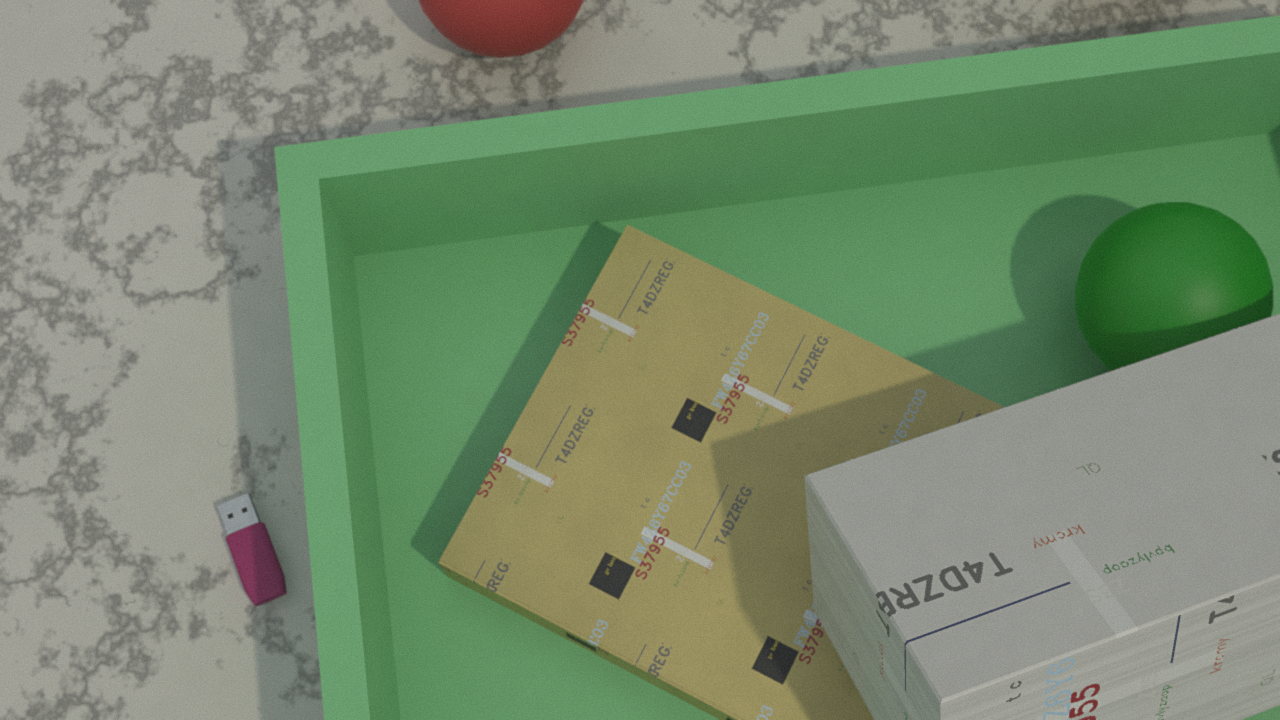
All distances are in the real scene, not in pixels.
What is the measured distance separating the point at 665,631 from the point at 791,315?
12.0 centimetres

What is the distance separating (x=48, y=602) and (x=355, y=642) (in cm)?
14.5

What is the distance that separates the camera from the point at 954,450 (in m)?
0.49

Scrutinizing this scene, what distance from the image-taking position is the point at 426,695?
1.837 feet

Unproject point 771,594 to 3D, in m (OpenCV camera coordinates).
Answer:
(0.044, 0.079, 0.543)

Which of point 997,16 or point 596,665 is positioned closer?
point 596,665

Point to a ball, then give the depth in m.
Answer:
[1169, 282], 0.539 m

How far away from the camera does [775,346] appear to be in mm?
569

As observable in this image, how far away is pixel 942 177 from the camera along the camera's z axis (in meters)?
0.62

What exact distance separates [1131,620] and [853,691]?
0.12m

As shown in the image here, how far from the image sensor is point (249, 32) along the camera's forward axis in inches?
25.17

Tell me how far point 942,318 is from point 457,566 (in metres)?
0.20

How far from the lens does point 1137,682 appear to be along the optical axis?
45.7 cm

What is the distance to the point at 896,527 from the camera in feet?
1.56

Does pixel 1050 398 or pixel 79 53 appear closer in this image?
pixel 1050 398

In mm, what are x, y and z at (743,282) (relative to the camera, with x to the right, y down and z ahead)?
(37, -28, 576)

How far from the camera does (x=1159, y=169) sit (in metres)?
0.62
